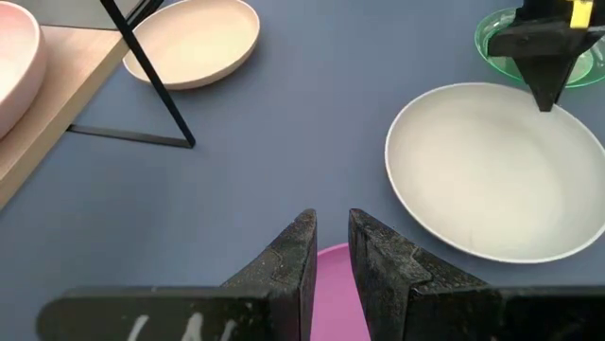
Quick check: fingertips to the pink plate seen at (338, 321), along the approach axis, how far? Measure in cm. 9.4 cm
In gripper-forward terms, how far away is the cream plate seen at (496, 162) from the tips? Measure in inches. 7.8 in
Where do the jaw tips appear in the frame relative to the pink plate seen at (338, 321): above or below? above
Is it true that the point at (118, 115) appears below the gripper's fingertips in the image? no
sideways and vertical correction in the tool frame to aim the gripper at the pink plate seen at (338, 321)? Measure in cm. right by 1.7 cm, then down by 14.0 cm
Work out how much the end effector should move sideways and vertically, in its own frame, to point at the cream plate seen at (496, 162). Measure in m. right by 0.184 m, then down by 0.039 m
